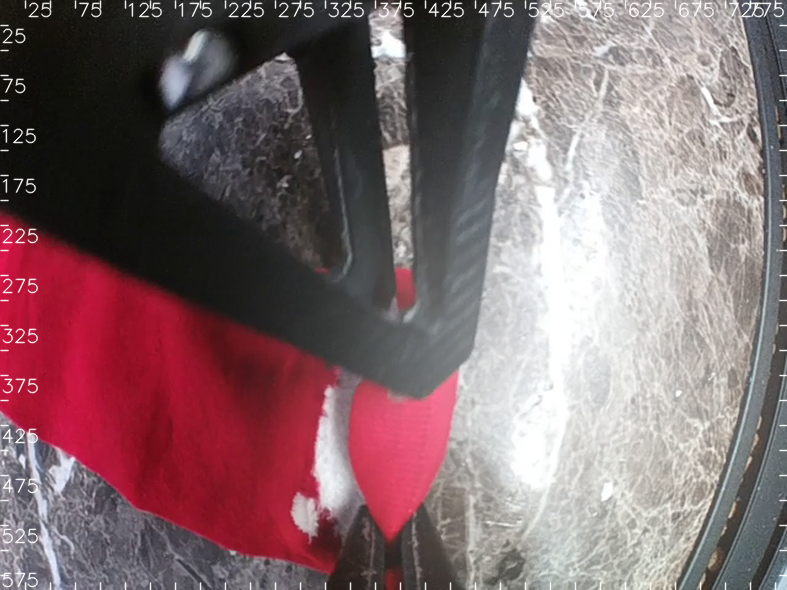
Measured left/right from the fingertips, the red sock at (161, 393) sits 6.2 cm to the left.
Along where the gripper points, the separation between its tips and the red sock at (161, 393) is 2.0 cm.
